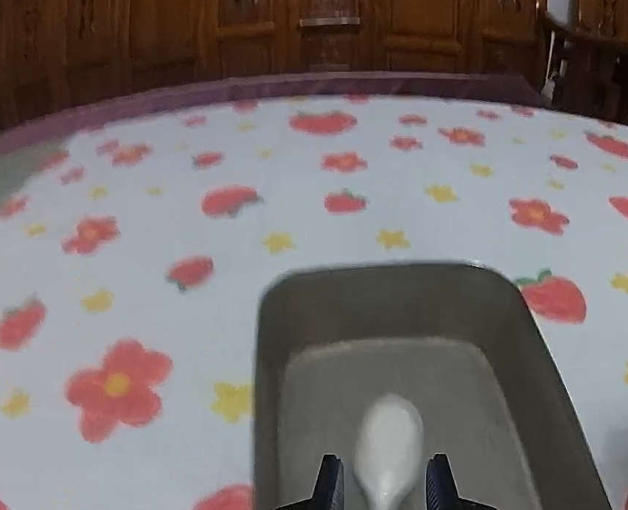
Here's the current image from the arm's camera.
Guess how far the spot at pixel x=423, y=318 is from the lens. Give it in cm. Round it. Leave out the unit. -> 23
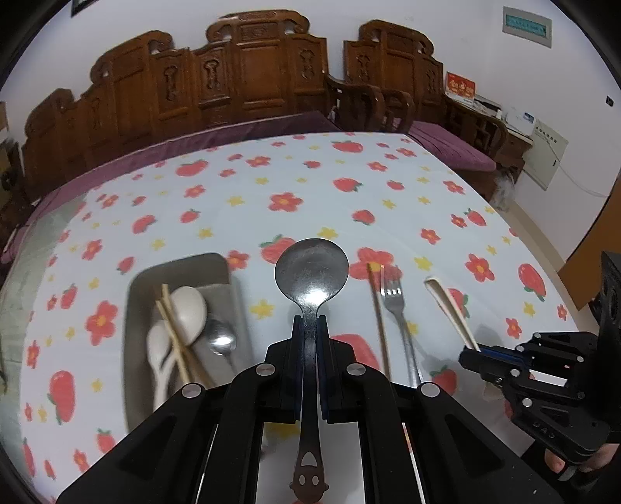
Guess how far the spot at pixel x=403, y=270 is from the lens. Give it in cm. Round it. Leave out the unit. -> 30
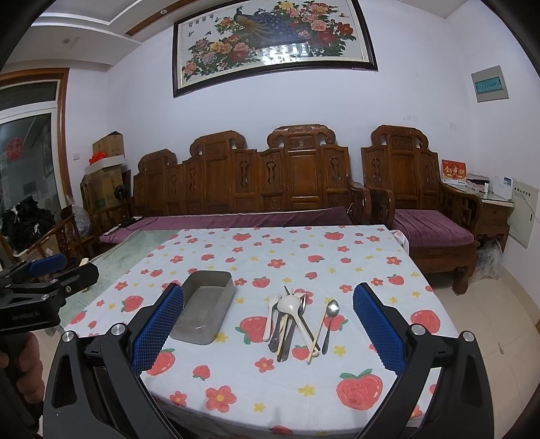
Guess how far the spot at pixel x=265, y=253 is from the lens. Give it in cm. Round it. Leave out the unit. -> 73
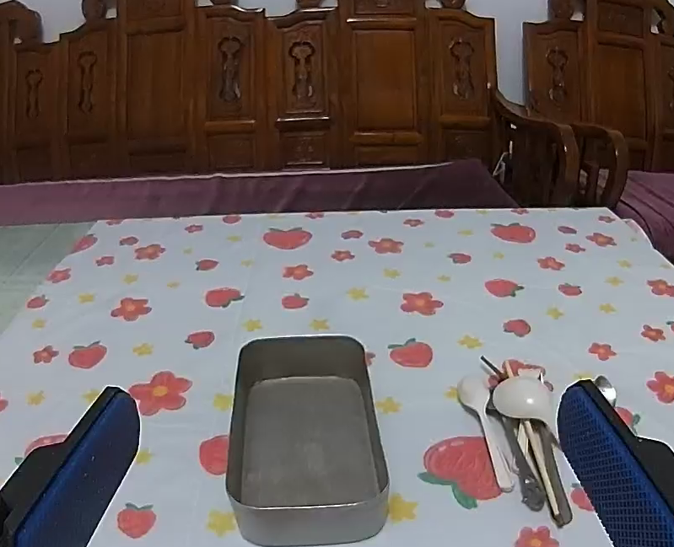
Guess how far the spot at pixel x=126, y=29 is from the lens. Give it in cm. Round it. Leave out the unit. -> 142
